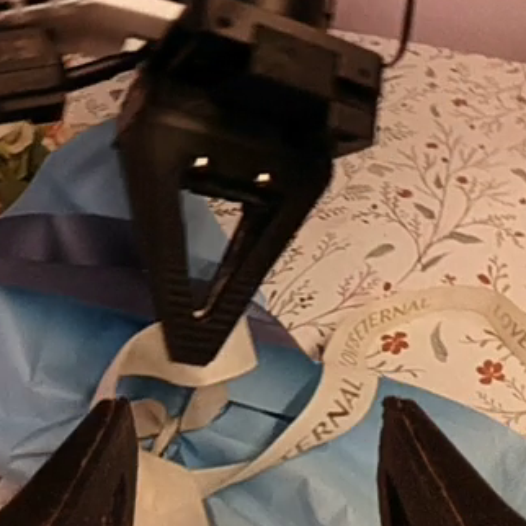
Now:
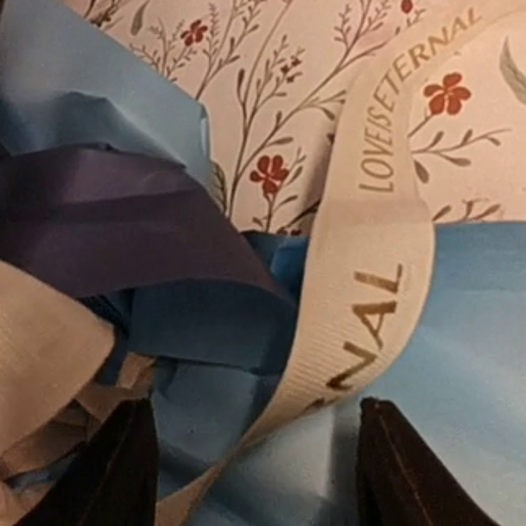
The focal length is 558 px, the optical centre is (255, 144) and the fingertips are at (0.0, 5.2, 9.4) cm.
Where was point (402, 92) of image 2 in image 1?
[370, 333]
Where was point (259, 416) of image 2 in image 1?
[275, 440]
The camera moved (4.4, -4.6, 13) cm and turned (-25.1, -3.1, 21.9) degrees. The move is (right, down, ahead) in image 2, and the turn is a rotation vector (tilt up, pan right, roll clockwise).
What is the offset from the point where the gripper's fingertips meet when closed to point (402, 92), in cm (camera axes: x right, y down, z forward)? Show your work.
Match in image 1: (370, 333)
Lens distortion: too large to triangulate
Depth by eye ≈ 19.9 cm
Right of the camera ≈ 5.4 cm
Down from the camera ≈ -1.9 cm
Offset = (right, down, depth) - fingertips = (5.4, -1.9, 19.9) - (0.0, 5.2, 9.4) = (5.4, -7.1, 10.5) cm
Between the fingers? no
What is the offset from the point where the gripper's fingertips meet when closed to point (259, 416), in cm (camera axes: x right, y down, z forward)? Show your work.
Match in image 1: (275, 440)
Lens distortion: too large to triangulate
Depth by eye ≈ 9.9 cm
Right of the camera ≈ 0.1 cm
Down from the camera ≈ 5.3 cm
Offset = (right, down, depth) - fingertips = (0.1, 5.3, 9.9) - (0.0, 5.2, 9.4) = (0.1, 0.1, 0.5) cm
Between the fingers? yes
